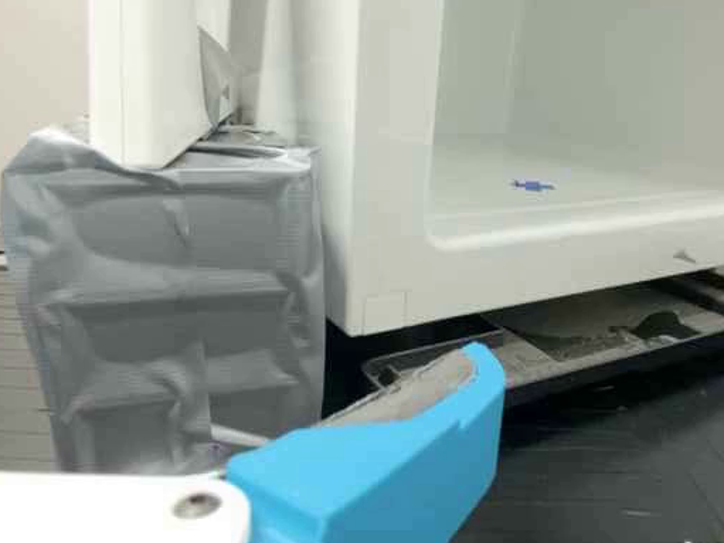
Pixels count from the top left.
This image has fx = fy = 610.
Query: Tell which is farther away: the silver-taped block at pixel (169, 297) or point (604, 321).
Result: point (604, 321)
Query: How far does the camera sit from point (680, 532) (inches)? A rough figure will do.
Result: 8 inches
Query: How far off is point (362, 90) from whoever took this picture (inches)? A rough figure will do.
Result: 8 inches
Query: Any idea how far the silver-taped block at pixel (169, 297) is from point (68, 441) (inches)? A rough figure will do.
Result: 2 inches
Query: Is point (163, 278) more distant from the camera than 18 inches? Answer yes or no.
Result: no
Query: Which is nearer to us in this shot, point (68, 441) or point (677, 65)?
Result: point (68, 441)
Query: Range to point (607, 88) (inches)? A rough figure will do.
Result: 18 inches
